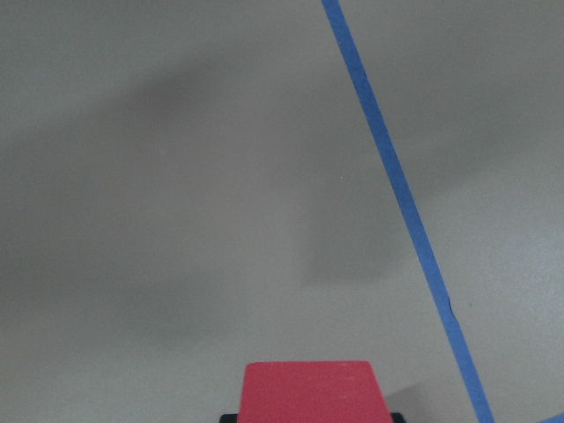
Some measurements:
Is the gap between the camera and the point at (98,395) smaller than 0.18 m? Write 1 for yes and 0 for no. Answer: 0
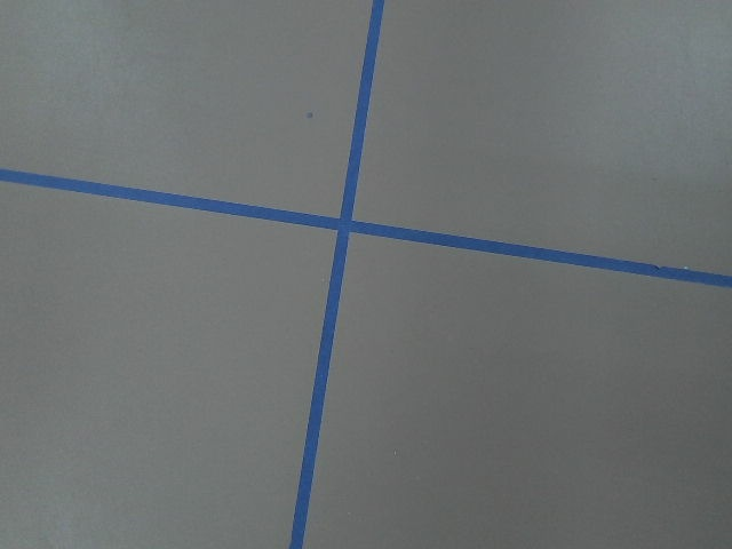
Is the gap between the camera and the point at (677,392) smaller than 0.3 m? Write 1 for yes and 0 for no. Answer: 0
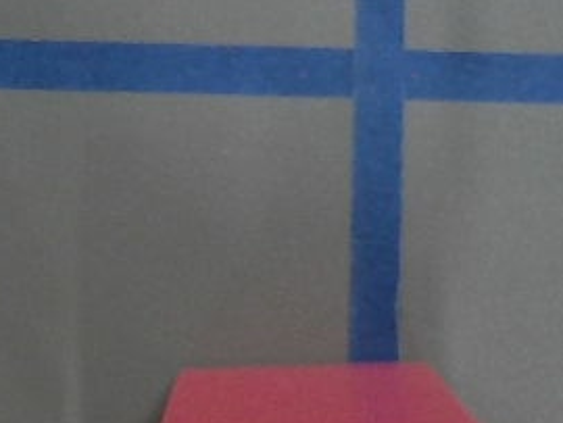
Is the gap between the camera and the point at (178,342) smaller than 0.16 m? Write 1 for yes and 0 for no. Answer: 0
